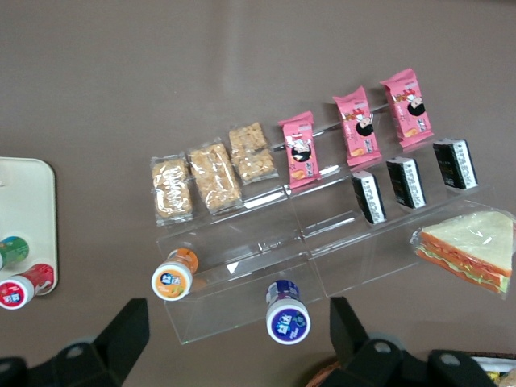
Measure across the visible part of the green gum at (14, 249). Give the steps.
Real size ~ 5.1 cm
Opposite edges: (14, 236), (14, 264)
Size in pixels = 264 - 236 = 28 px
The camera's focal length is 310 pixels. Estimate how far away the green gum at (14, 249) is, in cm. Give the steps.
Distance = focal length * real size / size in pixels = 310 * 5.1 / 28 = 56.5 cm
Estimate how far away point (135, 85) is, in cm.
56.7
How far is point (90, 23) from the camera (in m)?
0.55
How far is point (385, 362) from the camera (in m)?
0.09
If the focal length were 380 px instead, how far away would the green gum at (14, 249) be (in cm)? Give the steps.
Distance = focal length * real size / size in pixels = 380 * 5.1 / 28 = 69.2 cm
